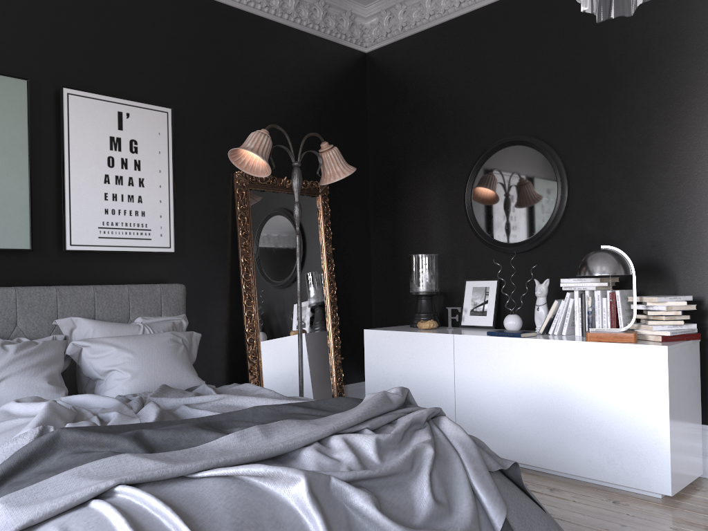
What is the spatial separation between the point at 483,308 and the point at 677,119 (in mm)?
1933

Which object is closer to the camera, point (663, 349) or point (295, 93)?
point (663, 349)

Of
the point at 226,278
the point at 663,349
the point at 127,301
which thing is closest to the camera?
the point at 663,349

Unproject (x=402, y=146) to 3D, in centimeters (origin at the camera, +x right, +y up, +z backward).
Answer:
(45, 122, -569)

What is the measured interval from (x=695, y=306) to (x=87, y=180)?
393 centimetres

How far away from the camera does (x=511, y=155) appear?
190 inches

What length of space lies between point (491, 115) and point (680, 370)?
2.46 m

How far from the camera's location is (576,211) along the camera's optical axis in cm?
449

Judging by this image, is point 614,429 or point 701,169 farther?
point 701,169

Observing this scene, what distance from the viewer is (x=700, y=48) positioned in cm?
389

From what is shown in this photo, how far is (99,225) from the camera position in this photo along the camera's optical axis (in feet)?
13.5

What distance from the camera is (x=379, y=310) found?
5912 millimetres

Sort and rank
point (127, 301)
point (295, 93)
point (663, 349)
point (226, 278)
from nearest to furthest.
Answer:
point (663, 349)
point (127, 301)
point (226, 278)
point (295, 93)

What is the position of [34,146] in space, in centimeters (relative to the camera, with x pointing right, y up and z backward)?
(-202, 83, -388)

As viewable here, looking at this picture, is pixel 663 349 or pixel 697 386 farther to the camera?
pixel 697 386

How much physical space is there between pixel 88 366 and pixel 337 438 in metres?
1.93

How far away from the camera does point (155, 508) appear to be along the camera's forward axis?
1.71 metres

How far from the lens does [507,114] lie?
192 inches

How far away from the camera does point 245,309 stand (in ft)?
15.8

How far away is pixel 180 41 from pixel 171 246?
155cm

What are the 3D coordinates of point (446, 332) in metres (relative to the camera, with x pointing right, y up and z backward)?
(0.71, -0.42, -4.69)

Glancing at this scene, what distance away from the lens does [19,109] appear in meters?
3.78

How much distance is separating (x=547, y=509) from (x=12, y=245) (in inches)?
138
